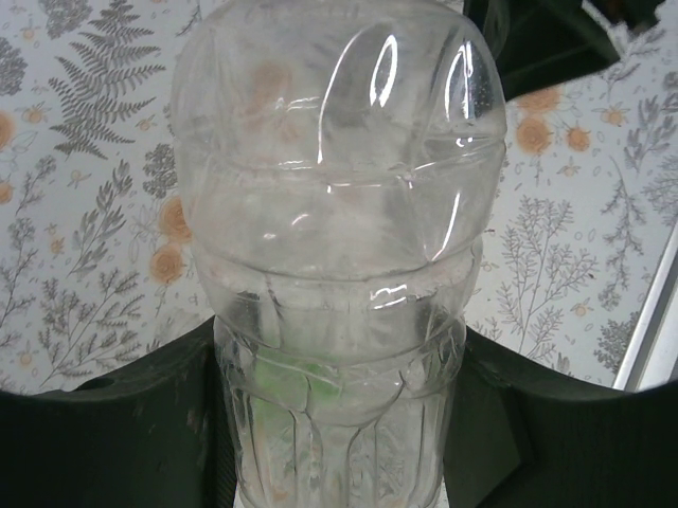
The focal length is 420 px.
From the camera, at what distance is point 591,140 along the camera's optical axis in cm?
35.5

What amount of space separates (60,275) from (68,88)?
16.9 centimetres

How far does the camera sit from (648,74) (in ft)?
1.182

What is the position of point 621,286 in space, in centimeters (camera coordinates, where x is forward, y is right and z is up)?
(34.0, 23.7, -2.6)

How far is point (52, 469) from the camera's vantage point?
0.052 m

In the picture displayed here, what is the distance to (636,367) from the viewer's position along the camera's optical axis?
13.11 inches

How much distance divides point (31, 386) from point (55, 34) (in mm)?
314

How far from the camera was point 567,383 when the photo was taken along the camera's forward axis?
0.074 m

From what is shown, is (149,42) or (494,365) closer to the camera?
(494,365)

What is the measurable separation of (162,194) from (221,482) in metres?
0.297

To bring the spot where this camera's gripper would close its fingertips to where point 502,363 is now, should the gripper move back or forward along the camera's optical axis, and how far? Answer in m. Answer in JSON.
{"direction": "back", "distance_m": 0.063}

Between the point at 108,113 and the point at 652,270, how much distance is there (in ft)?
1.595

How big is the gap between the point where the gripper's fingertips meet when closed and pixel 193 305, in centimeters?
23.1

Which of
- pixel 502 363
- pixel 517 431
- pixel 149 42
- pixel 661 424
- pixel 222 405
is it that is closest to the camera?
pixel 661 424

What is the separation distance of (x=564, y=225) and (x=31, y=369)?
0.462 metres

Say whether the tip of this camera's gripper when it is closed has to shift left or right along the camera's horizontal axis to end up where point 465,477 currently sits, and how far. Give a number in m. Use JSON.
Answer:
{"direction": "right", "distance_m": 0.029}

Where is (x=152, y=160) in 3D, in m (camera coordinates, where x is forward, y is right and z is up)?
(0.361, -0.160, 0.083)

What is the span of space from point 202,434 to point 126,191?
12.51 inches

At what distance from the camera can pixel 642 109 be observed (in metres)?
0.357

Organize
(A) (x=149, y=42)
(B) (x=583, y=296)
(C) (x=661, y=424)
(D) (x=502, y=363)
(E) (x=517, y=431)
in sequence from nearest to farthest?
(C) (x=661, y=424), (E) (x=517, y=431), (D) (x=502, y=363), (B) (x=583, y=296), (A) (x=149, y=42)

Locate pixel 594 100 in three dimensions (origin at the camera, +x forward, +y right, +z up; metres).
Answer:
(0.359, 0.227, 0.135)

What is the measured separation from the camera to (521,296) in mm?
341

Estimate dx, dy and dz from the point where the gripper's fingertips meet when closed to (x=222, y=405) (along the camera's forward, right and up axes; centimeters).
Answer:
(-4.1, -3.0, -2.1)

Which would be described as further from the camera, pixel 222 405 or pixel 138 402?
pixel 222 405

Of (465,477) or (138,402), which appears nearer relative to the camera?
(138,402)

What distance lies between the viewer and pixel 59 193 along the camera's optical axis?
0.359m

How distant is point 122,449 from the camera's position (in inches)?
2.43
